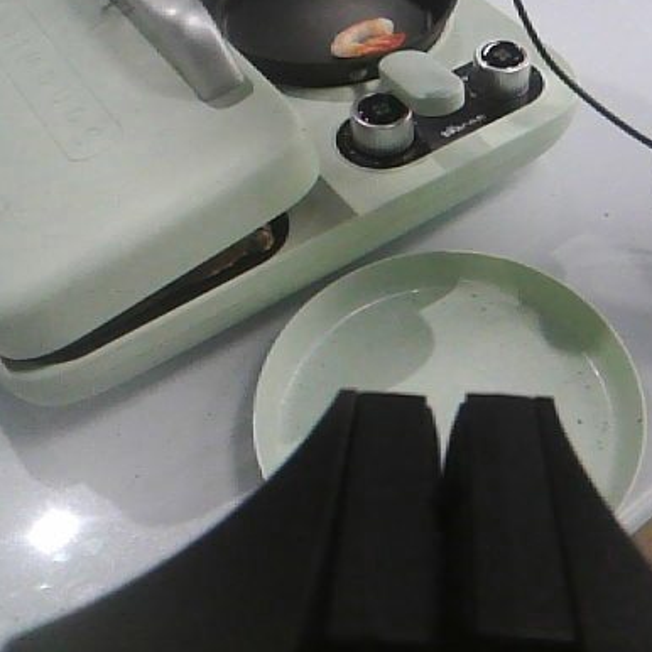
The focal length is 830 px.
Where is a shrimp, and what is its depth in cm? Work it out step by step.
Pixel: (372, 36)
Opposite edges: (332, 43), (400, 32)
Size in pixels = sqrt((400 - 332)**2 + (43 - 32)**2) = 69 px
Actual size ~ 4.4 cm
Distance = focal length * actual size / size in pixels = 830 * 4.4 / 69 = 52.9 cm
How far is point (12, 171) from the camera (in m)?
0.37
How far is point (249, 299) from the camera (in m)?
0.40
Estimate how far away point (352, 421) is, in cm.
10.4
